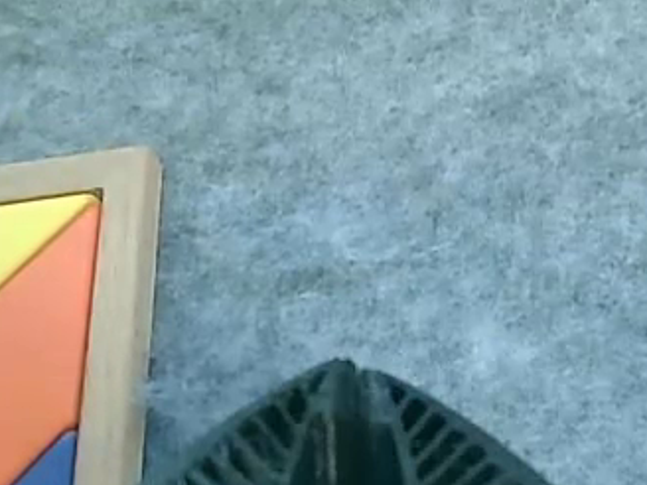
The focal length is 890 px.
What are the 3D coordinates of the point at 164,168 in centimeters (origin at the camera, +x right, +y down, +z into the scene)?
(-3.6, -1.7, 21.1)

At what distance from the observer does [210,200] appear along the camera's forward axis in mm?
204

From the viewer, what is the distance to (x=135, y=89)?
0.22 m

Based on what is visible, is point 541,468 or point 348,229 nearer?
point 541,468

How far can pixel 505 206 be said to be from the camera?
0.19 m

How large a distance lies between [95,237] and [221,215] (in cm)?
2.7

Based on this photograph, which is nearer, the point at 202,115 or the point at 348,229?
the point at 348,229

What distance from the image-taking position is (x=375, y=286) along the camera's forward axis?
184mm

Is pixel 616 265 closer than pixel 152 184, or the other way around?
pixel 616 265

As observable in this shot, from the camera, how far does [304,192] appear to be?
0.20 meters

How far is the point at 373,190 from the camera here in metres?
0.20

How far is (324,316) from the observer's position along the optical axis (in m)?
0.18

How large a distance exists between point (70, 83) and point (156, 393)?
0.09m

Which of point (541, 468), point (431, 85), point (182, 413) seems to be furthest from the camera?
point (431, 85)

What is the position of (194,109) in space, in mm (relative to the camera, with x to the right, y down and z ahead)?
(-31, -32, 216)

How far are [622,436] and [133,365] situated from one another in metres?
0.10

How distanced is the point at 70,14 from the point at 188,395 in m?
0.11

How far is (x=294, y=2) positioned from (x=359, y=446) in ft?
0.45

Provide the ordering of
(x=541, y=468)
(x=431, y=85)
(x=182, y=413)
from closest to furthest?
(x=541, y=468), (x=182, y=413), (x=431, y=85)

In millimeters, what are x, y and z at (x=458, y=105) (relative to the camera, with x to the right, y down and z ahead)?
(31, -31, 200)

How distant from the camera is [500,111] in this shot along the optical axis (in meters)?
0.20

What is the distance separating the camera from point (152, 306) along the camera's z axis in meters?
0.19
